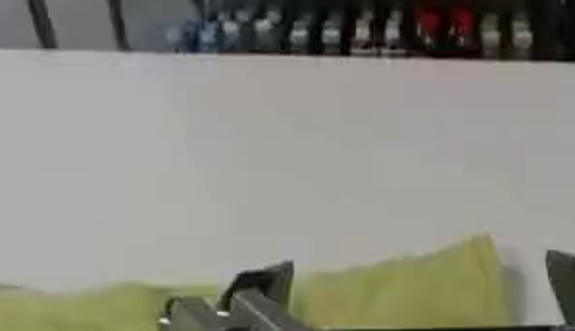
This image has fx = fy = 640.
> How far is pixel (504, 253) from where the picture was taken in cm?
37.6 centimetres
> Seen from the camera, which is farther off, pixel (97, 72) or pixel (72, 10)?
Pixel (72, 10)
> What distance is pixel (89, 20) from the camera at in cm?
220.6 centimetres
